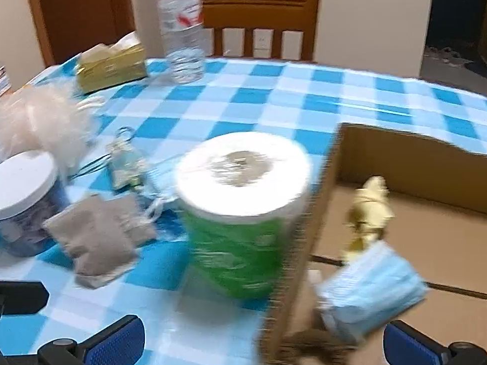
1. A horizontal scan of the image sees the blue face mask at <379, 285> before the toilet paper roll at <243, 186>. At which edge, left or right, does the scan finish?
left
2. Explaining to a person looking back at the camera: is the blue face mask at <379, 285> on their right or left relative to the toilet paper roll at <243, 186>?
left
